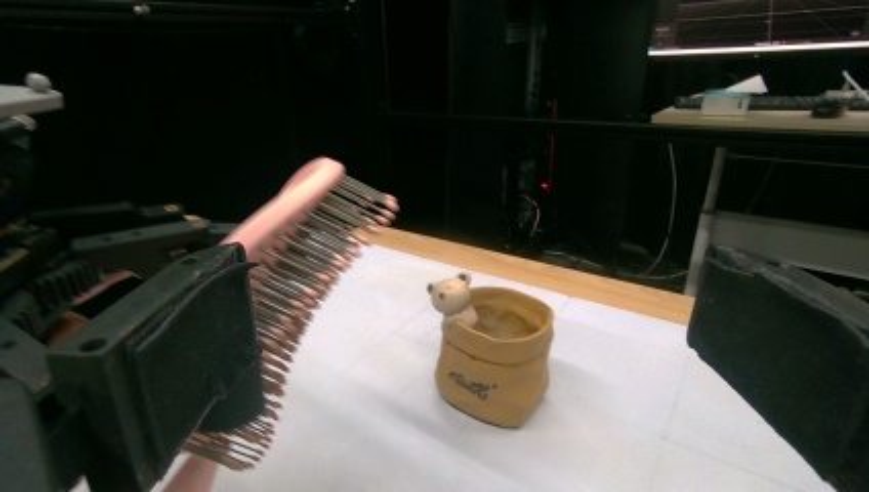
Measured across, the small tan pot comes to 7 centimeters.
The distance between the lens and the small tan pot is 29 centimeters.
